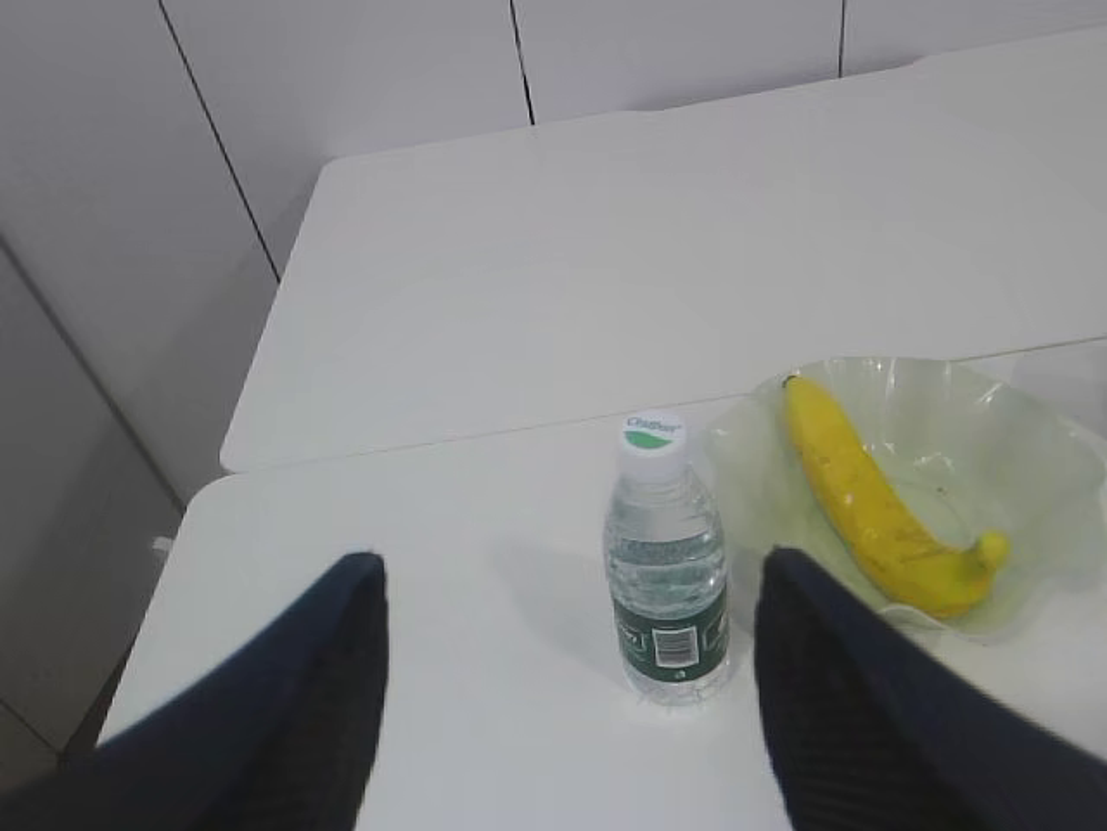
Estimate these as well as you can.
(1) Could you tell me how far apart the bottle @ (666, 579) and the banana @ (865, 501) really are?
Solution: 6.7 inches.
